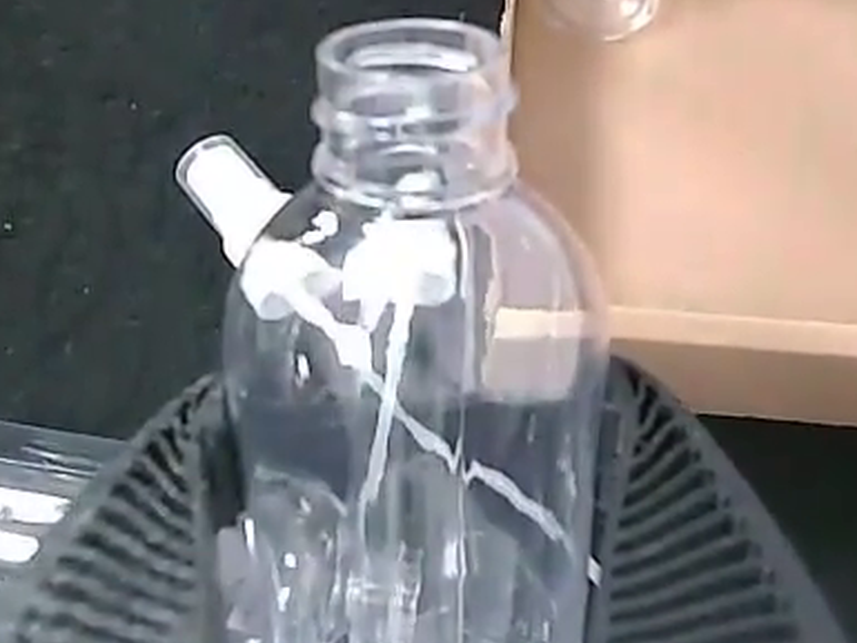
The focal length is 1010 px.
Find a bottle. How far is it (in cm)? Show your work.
Position in the image: (415, 339)
Edge pixels: (230, 410), (597, 410)
Apparent size = 597 - 230 = 367 px
Actual size ≈ 4.2 cm
Distance = focal length * actual size / apparent size = 1010 * 4.2 / 367 = 11.6 cm
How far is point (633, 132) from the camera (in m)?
0.267
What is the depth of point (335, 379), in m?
0.110
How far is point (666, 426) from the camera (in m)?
0.115
